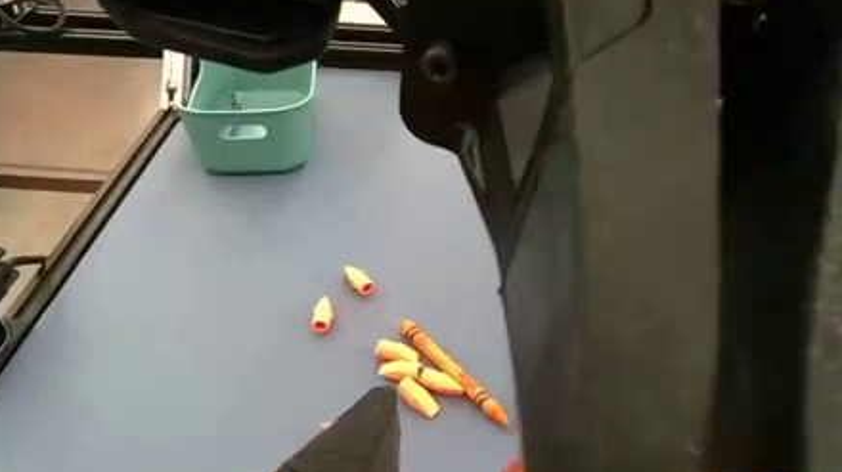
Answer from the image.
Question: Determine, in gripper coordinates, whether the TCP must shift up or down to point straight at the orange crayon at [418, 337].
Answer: down

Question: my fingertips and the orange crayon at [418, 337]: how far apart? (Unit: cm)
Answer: 26.4 cm

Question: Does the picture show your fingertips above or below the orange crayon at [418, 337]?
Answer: below

